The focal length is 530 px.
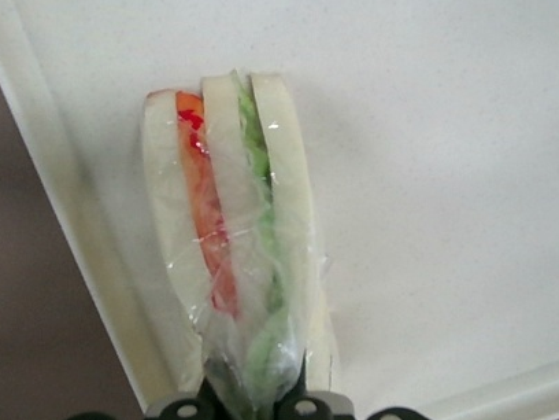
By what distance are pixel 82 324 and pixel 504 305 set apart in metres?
0.174

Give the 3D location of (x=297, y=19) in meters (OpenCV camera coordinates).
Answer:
(0.007, -0.068, 0.187)

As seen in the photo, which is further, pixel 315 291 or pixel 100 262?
pixel 100 262

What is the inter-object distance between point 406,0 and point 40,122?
0.138 metres

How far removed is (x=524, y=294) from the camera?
0.221 m

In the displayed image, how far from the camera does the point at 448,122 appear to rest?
199 millimetres

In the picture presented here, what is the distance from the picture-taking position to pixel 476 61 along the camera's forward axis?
0.192m

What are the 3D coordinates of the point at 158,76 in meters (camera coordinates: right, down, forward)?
(-0.043, -0.048, 0.190)

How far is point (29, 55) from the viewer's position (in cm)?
18.7

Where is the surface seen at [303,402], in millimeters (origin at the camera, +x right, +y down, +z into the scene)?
(6, 43, 121)

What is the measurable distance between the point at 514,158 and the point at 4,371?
0.722ft

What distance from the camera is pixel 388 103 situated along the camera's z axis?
196mm

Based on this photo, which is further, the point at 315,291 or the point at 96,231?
the point at 96,231

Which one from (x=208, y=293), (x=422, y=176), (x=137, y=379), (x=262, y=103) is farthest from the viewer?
(x=137, y=379)

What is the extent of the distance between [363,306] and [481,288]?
0.051 m

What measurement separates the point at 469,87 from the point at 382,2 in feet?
0.151

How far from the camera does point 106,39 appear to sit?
0.186m

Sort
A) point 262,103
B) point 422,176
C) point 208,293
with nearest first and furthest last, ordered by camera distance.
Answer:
point 208,293, point 262,103, point 422,176

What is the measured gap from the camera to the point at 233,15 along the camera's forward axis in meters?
0.185

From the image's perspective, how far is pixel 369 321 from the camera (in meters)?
0.222

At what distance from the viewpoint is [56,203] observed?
200 mm

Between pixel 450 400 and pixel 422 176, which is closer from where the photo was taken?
pixel 422 176

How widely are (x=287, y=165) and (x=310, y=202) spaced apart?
13 mm
